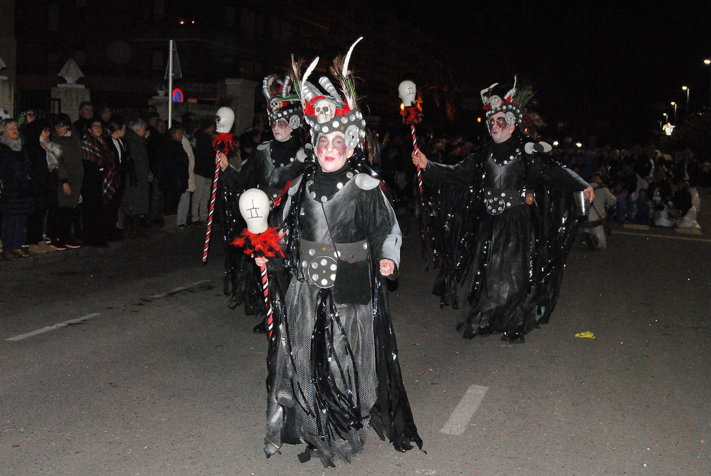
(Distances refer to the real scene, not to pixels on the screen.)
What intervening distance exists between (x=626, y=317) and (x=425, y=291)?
7.39ft

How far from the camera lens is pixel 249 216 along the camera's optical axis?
4081mm

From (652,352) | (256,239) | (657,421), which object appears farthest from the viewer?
(652,352)

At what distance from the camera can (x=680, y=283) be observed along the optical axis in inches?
406

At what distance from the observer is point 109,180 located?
11.5m

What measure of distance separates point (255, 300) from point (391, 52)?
3316cm

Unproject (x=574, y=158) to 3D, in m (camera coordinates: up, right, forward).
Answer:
(1.81, 5.01, 18.26)

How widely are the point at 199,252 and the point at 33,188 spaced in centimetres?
249

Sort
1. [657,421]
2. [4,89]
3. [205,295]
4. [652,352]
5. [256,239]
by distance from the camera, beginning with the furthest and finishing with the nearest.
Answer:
[4,89] → [205,295] → [652,352] → [657,421] → [256,239]

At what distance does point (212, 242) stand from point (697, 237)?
9.59 m

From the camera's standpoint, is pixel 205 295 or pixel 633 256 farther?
pixel 633 256

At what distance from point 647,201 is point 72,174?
12821 millimetres

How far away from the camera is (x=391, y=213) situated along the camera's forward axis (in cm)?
460

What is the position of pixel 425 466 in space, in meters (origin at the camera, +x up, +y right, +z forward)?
(-1.23, 0.38, 4.33)

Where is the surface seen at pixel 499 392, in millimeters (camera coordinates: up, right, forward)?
(-1083, 1010, 5618)

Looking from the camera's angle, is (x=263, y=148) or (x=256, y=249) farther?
(x=263, y=148)

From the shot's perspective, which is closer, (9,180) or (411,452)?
(411,452)

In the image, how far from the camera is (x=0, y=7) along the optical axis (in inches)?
827

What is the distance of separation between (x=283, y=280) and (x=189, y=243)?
26.7ft

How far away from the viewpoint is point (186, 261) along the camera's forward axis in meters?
10.9

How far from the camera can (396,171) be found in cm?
1683

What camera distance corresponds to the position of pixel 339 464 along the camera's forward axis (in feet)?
14.3

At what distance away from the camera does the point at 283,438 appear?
4.39 meters
